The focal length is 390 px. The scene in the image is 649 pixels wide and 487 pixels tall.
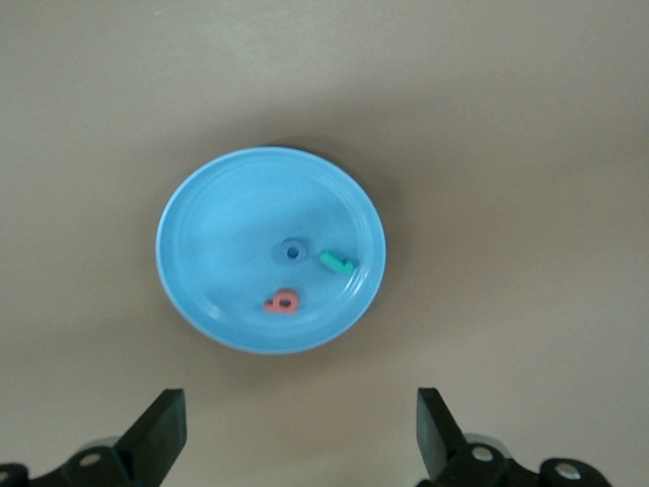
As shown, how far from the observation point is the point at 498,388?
0.45m

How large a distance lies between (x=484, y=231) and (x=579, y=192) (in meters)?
0.10

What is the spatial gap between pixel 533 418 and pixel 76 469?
517 mm

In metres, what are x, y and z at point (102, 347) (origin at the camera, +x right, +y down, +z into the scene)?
(-0.223, 0.099, 0.386)

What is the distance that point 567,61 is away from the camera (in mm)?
319

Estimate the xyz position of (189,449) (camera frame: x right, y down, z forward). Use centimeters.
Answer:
(-15.9, 23.2, 44.8)

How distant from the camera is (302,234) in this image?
35.2 centimetres

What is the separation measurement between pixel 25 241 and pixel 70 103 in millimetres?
129

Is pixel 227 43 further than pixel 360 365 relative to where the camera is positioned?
No

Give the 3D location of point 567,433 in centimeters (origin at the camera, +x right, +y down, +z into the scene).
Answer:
(30.5, 23.6, 49.6)

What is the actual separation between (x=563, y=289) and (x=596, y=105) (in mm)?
182

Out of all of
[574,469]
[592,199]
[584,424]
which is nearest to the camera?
[574,469]

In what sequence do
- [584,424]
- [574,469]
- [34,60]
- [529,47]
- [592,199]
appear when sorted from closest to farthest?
[574,469] < [34,60] < [529,47] < [592,199] < [584,424]

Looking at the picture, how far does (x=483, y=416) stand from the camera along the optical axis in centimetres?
46.9

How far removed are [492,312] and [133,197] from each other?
36.4 cm

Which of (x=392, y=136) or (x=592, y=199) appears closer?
(x=392, y=136)

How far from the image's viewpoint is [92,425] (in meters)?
0.42

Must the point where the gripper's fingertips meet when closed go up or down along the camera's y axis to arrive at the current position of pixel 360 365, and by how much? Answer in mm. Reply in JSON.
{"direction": "down", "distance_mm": 64}

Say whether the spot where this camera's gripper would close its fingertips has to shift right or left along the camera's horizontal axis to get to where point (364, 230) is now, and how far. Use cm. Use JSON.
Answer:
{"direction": "right", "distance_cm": 4.3}

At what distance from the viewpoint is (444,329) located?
0.41m

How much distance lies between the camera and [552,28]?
309 mm

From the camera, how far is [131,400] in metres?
0.41

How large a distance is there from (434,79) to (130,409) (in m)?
0.44

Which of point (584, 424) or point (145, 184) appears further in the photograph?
point (584, 424)

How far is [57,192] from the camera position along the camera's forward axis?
1.064 feet

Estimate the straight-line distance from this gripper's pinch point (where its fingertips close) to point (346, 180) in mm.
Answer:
197

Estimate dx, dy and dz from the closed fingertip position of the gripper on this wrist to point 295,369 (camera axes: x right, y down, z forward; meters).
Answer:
(-0.024, 0.067, 0.253)
